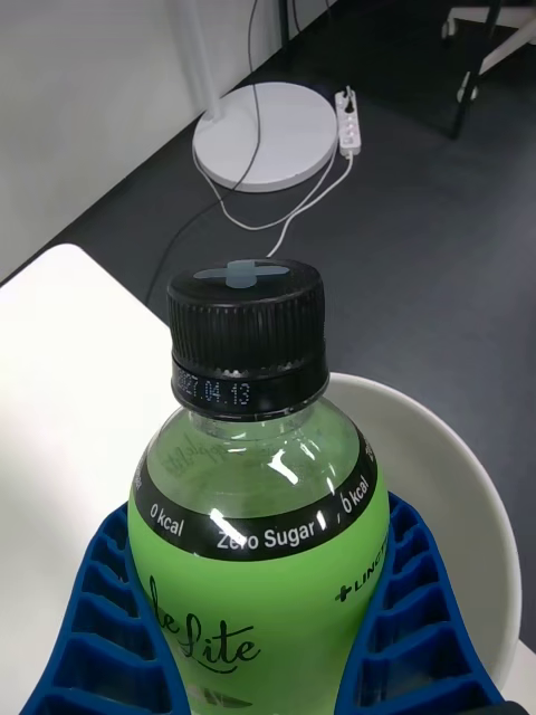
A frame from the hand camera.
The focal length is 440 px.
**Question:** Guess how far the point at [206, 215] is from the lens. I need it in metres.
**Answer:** Roughly 1.621 m.

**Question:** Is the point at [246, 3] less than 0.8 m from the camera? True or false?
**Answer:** False.

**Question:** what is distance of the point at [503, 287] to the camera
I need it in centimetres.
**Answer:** Roughly 134.0 cm.

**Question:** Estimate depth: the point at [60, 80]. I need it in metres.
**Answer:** Roughly 1.340 m.

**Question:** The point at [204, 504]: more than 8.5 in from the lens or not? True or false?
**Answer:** False.

